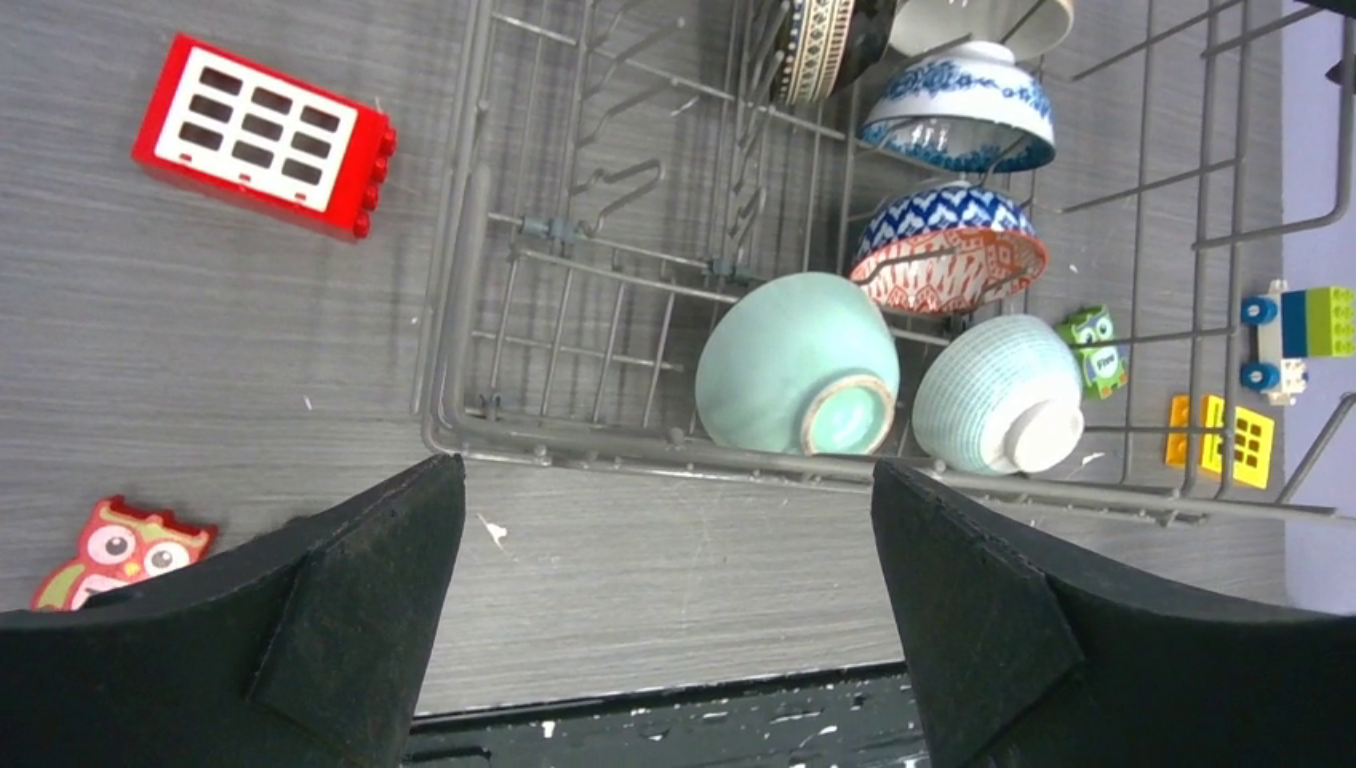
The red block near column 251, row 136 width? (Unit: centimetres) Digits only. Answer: 6.6
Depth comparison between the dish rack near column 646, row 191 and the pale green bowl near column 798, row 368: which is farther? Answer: dish rack
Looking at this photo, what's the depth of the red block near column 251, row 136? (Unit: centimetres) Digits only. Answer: 32.6
